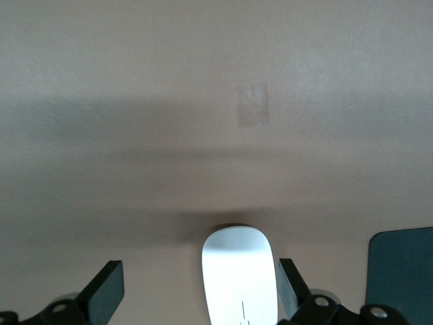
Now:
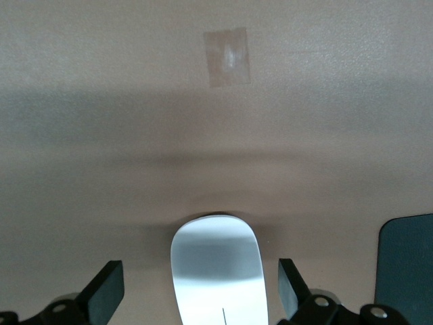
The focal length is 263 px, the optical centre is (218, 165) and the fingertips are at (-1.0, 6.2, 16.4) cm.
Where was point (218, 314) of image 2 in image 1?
[238, 307]
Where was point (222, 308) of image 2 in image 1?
[241, 300]
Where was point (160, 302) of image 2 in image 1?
[185, 286]
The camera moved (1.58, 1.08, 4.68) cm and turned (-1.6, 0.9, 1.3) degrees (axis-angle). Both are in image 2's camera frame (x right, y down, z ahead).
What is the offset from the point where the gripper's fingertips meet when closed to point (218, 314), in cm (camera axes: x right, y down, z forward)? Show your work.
Same point in image 1: (238, 307)
Lens distortion: small
Corrected for the turn = (238, 307) rotated by (1.6, -0.9, -1.3) degrees = (237, 297)
Disparity in x = 237 - 218 = 19 px
Pixels from centre = 237 - 218 = 19 px
Depth = (focal length * move right - pixels from centre * move ahead) / disparity = (263 * 1.58 - 19 * 4.68) / 19 = (415.54 - 88.92) / 19 = 326.62 / 19 = 17.2 cm
Right of the camera = (x - centre x) * depth / focal length = (218 - 218) * 17.2 / 263 = 0.0 cm
Down from the camera = (y - centre y) * depth / focal length = (314 - 165) * 17.2 / 263 = 9.7 cm
Offset = (right, down, depth) - fingertips = (0.0, 9.7, 17.2) - (-1.0, 6.2, 16.4) = (1.0, 3.5, 0.8) cm
Is that point where the fingertips would close? no
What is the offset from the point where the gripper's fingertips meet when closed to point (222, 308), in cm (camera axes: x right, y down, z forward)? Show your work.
Same point in image 1: (241, 300)
Lens distortion: small
Corrected for the turn = (241, 300) rotated by (1.6, -0.9, -1.3) degrees = (239, 290)
Disparity in y = 290 - 308 = -18 px
Pixels from centre = 290 - 165 = 125 px
Depth = (focal length * move down - pixels from centre * move ahead) / disparity = (263 * 1.08 - 125 * 4.68) / (-18) = (284.04 - 585) / (-18) = -300.96 / (-18) = 16.7 cm
Right of the camera = (x - centre x) * depth / focal length = (222 - 218) * 16.7 / 263 = 0.3 cm
Down from the camera = (y - centre y) * depth / focal length = (308 - 165) * 16.7 / 263 = 9.1 cm
Offset = (right, down, depth) - fingertips = (0.3, 9.1, 16.7) - (-1.0, 6.2, 16.4) = (1.3, 2.9, 0.3) cm
Is that point where the fingertips would close? no
